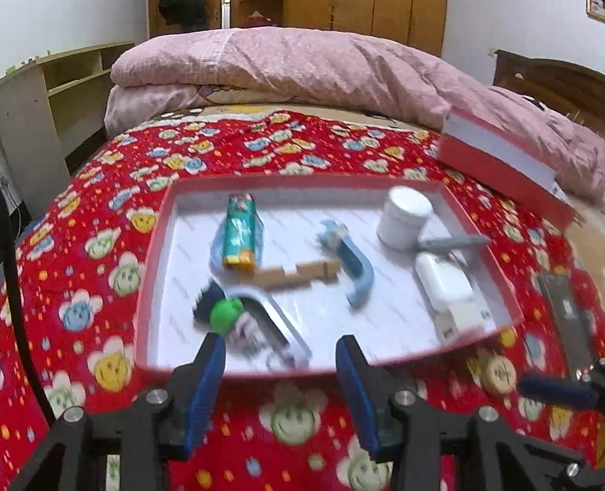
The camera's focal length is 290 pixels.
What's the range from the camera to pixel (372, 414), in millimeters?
Around 71 millimeters
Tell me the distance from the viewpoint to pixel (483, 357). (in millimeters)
Around 194 millimeters
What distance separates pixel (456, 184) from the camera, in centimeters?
Around 37.5 centimeters
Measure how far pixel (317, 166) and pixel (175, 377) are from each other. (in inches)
Around 12.5 inches
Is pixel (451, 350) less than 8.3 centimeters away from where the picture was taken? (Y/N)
N
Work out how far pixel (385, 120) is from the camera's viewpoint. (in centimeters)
Around 67.4 centimeters
